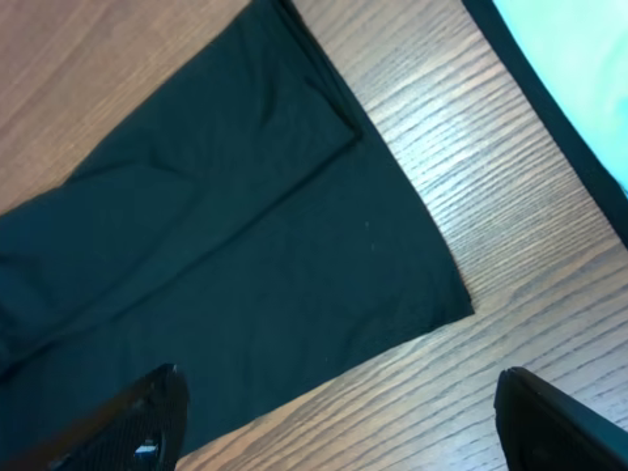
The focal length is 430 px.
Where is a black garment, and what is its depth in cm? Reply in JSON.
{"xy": [232, 254], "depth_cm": 35.2}
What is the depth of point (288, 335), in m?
0.339
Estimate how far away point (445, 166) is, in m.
0.297
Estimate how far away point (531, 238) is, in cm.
28.1
